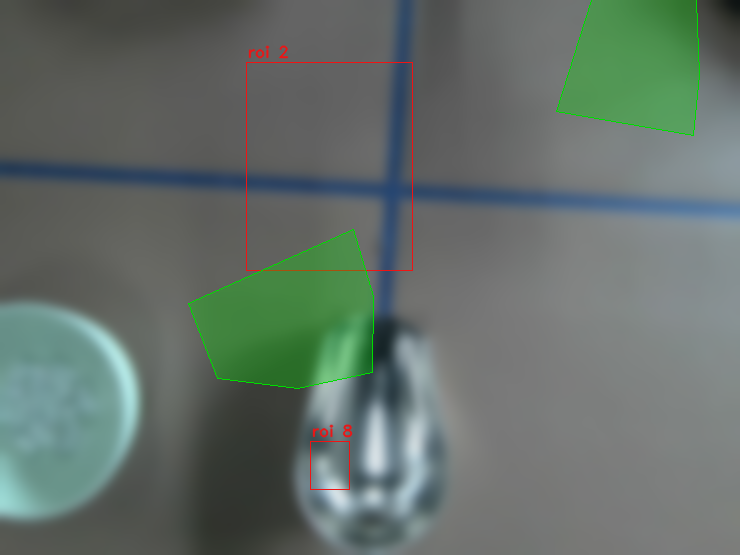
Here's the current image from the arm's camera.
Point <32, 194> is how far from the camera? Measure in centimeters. 39.2
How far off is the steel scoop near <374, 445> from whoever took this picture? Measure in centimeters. 35.6
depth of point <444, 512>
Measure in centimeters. 38.4
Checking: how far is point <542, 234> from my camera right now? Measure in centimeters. 38.0
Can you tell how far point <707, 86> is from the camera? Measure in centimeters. 37.6
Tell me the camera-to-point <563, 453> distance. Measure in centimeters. 38.0
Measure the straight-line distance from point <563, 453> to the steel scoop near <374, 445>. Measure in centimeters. 13.8
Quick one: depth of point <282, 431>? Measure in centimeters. 38.6
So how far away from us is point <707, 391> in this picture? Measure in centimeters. 37.7
